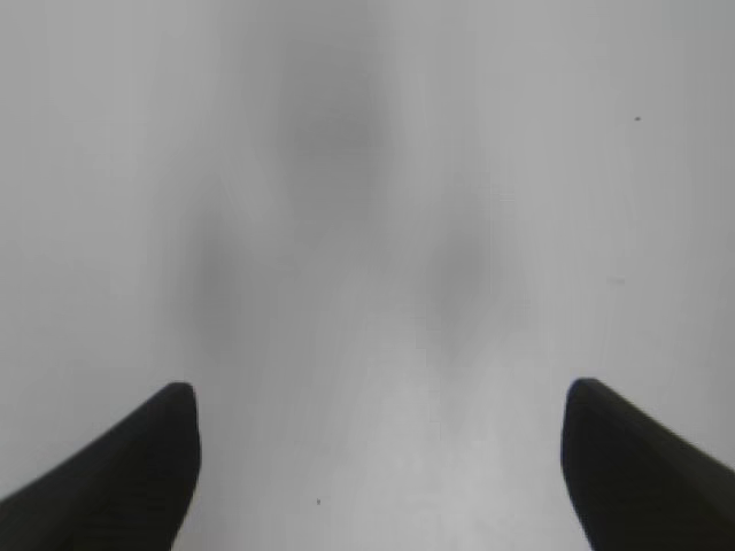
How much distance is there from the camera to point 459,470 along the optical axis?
0.250 metres

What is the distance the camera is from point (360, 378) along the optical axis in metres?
0.256

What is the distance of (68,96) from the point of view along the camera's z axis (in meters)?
0.279

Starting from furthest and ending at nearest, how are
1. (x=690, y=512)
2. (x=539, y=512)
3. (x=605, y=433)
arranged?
(x=539, y=512) → (x=605, y=433) → (x=690, y=512)

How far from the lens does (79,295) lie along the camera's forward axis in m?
0.271

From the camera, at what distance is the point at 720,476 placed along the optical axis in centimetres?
8.1

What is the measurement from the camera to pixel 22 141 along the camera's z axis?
279mm

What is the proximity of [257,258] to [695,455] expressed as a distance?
206 mm

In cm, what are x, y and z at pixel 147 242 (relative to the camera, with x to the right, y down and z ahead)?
(-10.4, -0.7, 26.9)

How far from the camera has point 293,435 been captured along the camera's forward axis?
0.845 feet

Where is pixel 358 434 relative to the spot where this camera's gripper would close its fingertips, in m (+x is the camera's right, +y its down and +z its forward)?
(-0.007, 0.045, 0.135)

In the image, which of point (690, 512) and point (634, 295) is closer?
point (690, 512)

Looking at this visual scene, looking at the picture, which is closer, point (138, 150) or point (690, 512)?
point (690, 512)

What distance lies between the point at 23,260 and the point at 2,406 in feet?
0.231

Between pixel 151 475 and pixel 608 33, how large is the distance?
10.01 inches

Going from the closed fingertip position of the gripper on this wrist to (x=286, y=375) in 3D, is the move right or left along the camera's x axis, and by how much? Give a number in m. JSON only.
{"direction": "left", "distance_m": 0.040}

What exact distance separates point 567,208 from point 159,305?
19.3 cm

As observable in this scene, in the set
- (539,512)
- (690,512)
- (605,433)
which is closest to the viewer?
(690,512)

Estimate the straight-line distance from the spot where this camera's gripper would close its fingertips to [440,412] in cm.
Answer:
14.0

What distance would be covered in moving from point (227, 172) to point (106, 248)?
69mm

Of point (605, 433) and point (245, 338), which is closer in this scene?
point (605, 433)

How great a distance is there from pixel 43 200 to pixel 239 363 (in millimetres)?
125

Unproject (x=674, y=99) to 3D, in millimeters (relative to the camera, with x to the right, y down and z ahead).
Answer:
(135, -69, 250)

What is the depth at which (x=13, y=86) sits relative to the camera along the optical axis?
28.2cm

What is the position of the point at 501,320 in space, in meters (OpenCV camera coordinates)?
(0.060, 0.029, 0.252)

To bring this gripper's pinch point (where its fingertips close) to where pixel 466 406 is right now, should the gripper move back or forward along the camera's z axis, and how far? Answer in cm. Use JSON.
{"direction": "forward", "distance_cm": 13.2}

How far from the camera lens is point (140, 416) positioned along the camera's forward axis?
0.332 feet
